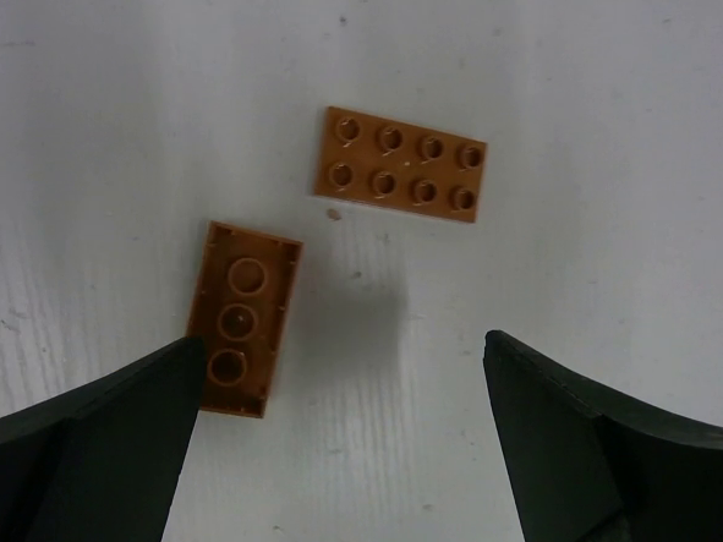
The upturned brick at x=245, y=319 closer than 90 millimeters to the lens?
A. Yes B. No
B. No
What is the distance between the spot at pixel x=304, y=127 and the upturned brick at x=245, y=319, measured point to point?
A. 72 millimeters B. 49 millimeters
A. 72 millimeters
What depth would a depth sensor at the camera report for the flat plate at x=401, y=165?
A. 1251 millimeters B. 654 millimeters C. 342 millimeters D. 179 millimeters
D. 179 millimeters
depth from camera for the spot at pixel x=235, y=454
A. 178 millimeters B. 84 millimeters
A. 178 millimeters
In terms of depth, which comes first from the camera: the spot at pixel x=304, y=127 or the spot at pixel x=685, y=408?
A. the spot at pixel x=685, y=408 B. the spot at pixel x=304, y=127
B. the spot at pixel x=304, y=127
